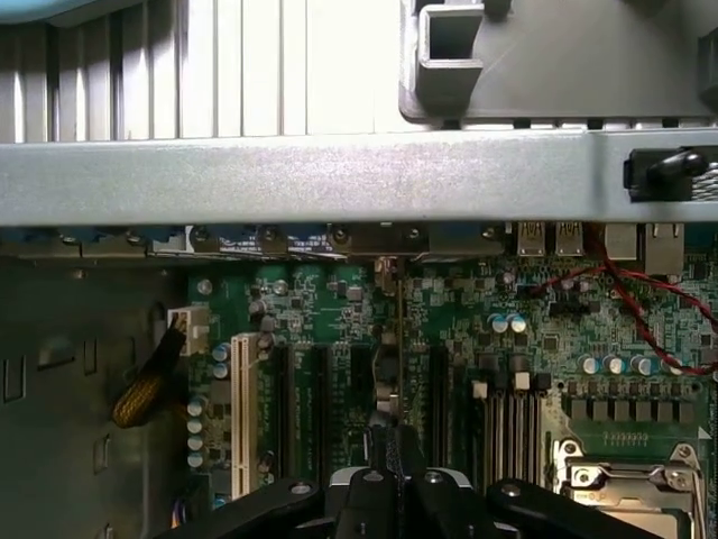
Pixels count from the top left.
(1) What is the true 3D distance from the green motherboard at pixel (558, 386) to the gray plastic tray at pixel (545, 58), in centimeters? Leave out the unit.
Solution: 17.6
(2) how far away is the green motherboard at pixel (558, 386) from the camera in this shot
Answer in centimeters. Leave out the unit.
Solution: 22.6
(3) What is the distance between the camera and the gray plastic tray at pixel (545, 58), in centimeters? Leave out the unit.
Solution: 23.9
